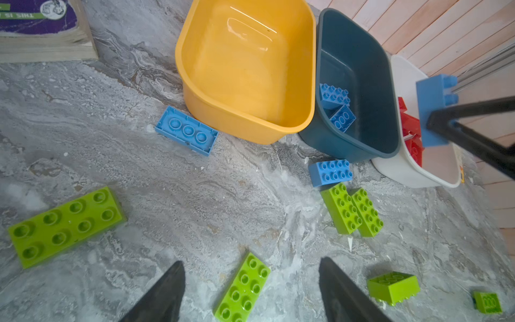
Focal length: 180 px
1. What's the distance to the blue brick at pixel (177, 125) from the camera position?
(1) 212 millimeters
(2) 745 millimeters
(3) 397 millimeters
(1)
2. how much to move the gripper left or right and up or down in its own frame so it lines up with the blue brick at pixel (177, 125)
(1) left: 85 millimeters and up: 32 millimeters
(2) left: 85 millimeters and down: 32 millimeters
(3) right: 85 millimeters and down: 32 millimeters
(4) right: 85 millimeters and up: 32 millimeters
(1)
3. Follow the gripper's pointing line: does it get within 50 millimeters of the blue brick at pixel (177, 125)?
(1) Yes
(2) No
(2)
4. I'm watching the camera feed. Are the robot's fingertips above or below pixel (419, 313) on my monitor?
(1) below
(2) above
(2)
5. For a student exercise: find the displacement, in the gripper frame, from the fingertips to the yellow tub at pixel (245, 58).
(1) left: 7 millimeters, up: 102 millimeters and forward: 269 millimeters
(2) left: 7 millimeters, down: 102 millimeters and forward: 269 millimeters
(1)
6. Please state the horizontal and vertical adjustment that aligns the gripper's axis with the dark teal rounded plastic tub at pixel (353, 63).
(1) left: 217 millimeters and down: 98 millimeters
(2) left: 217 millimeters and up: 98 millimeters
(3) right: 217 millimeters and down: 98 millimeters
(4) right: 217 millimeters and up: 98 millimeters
(4)
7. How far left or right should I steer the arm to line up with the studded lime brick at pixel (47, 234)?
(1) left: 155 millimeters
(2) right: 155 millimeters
(1)
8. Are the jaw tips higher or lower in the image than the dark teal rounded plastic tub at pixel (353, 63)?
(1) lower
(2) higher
(1)
